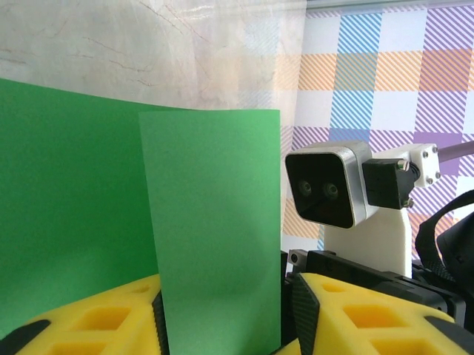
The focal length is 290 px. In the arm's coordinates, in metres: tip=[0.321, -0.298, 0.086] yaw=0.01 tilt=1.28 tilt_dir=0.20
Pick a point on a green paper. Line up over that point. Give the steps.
Green paper: pixel (212, 163)
Spot straight below the gripper: (235, 288)
Offset right in the image ≈ -0.012 m
Offset up in the image ≈ 0.043 m
Image right, in the arm's axes = (cos(yaw), sin(yaw)) = (cos(0.01), sin(0.01)) = (1.000, 0.010)
Image up, in the arm's axes = (-sin(yaw), cos(yaw)) = (-0.010, 1.000)
Move = offset right · image right + offset up · image up = -0.012 · (1.000, 0.010) + 0.043 · (-0.010, 1.000) = (-0.012, 0.043) m
Goal = tip + move = (0.321, -0.298) + (-0.012, 0.043) = (0.309, -0.255) m
Distance to move = √((-0.012)² + 0.043²) = 0.045 m
Already lined up (within 0.02 m)? 0.045 ≥ 0.02, so no
